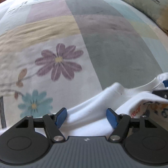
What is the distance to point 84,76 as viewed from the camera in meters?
0.214

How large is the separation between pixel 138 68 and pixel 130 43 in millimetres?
106

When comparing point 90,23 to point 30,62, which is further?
point 90,23

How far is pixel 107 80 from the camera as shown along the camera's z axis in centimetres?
21.8

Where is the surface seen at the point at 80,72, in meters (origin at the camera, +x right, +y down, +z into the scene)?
(-0.007, -0.027, 0.218)

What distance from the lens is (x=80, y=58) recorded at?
234mm

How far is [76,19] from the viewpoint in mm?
314

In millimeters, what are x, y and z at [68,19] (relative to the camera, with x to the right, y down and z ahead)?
(-60, -243, 308)

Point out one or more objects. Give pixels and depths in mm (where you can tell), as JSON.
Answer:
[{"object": "crumpled white T-shirt", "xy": [95, 111]}, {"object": "teal flower", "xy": [34, 104], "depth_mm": 173}, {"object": "purple flower", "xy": [58, 62], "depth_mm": 222}, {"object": "pillow", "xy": [165, 11]}]

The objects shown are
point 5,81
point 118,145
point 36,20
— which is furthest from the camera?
point 36,20

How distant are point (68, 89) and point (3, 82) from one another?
0.169 metres

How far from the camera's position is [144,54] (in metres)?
0.287

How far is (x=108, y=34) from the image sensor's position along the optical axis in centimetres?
29.6

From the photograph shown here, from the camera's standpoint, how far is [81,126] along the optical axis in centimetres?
14.9

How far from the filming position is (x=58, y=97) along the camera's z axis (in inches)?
7.35

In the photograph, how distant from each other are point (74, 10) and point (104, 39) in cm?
23.6

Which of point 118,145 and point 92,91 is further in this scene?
point 92,91

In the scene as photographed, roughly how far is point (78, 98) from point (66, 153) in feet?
0.479
